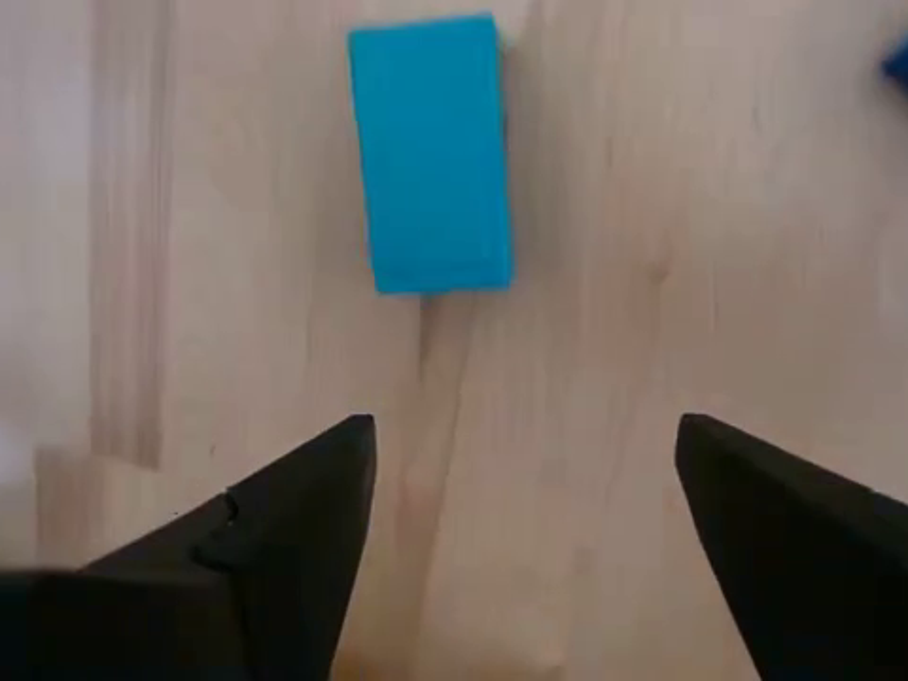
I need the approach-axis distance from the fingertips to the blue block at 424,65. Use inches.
roughly 1.9 inches

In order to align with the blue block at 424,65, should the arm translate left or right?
left

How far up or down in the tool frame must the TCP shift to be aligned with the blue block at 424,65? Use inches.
2.5 inches up

